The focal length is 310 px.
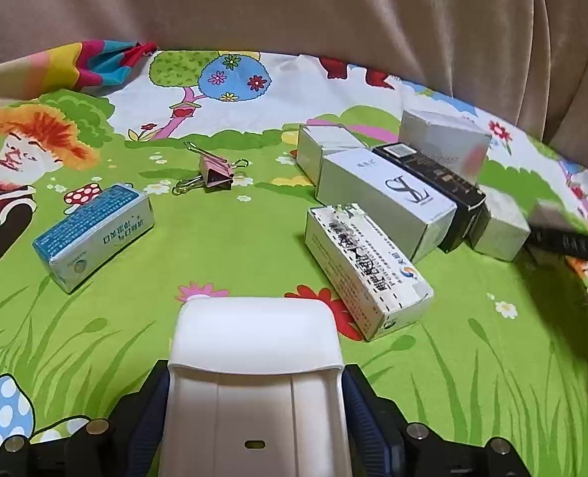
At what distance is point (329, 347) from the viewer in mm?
105

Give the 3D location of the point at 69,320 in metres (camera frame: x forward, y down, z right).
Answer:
(0.121, 0.038, -0.113)

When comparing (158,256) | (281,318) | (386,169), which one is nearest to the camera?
(281,318)

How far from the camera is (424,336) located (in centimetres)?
14.0

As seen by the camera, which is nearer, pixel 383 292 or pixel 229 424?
pixel 229 424

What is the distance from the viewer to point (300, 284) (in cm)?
15.8

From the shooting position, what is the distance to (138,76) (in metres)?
0.365

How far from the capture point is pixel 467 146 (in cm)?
22.7

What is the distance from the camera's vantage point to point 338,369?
3.97 inches

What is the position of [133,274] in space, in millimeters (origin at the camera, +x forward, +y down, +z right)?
(149, 18, -86)

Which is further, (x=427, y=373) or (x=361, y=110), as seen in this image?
(x=361, y=110)

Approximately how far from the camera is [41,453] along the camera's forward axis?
0.048 meters

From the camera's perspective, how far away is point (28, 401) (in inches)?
3.34

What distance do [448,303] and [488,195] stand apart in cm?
9.8

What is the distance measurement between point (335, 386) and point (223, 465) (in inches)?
1.83

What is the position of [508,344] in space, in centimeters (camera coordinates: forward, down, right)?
(14.1, 5.4, 12.8)

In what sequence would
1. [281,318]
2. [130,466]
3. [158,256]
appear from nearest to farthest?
1. [130,466]
2. [281,318]
3. [158,256]

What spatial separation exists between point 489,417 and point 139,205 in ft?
0.711

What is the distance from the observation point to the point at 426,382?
0.398ft

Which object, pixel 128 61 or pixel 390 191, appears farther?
pixel 128 61

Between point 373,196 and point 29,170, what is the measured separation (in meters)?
0.272

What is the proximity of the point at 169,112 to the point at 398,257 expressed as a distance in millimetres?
327

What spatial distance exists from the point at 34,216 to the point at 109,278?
11.1cm
